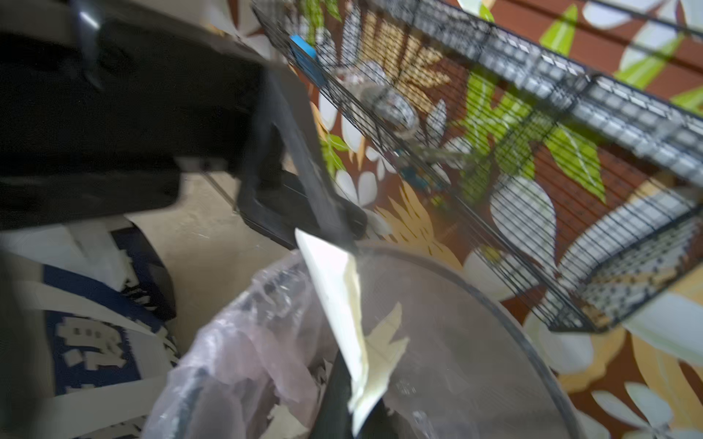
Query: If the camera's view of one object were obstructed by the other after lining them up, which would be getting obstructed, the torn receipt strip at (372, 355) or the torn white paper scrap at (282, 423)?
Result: the torn white paper scrap
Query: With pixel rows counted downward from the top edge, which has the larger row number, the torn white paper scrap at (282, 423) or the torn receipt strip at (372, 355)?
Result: the torn white paper scrap
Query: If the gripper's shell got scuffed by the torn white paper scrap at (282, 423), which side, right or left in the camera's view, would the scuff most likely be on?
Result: left
